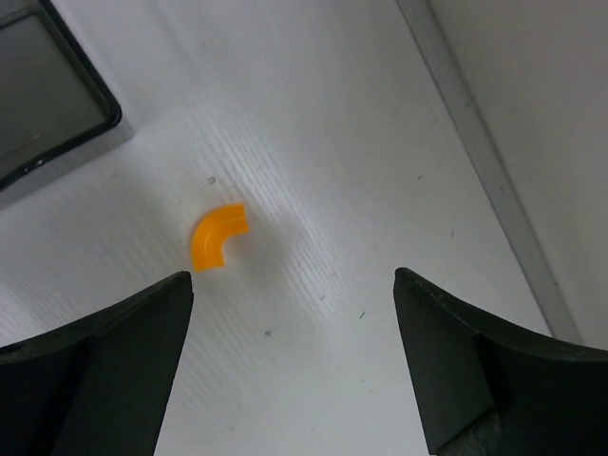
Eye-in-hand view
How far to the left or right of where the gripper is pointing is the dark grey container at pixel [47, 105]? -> It's 0.12 m left.
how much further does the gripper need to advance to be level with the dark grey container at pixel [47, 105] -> Around 0.08 m forward.
